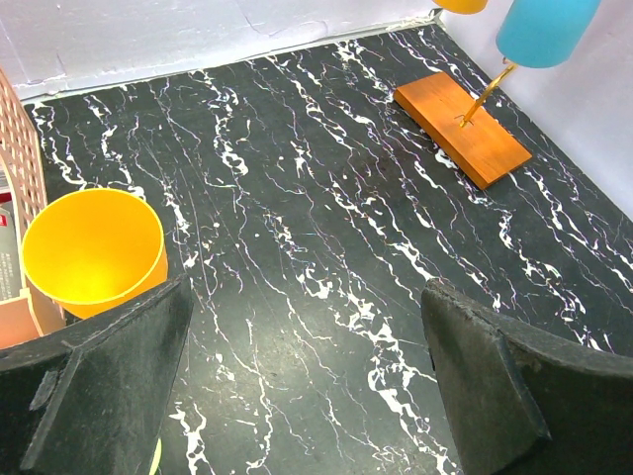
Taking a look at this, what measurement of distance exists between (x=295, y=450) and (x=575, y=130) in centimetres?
68.6

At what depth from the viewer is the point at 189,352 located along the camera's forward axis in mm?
382

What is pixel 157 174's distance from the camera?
47.3 centimetres

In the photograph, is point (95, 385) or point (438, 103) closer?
point (95, 385)

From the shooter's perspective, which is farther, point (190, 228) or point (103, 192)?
point (190, 228)

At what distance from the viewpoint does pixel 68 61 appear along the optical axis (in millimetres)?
498

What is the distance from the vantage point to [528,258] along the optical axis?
0.533 m

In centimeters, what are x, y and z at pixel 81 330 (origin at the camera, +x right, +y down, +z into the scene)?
(-5.5, 2.2, 9.2)

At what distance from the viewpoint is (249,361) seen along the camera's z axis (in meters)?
0.390

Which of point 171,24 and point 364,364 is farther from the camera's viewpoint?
point 171,24

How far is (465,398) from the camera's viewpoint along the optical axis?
106 mm

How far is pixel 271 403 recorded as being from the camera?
376 millimetres

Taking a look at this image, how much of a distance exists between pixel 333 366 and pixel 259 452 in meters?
0.108

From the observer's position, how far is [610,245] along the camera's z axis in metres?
0.580

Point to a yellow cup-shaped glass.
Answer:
(94,252)

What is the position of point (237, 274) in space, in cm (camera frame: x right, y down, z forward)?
(-8.0, 3.8, 43.3)

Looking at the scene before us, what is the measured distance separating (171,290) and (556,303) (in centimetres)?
53.5

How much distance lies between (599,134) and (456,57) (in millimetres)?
285
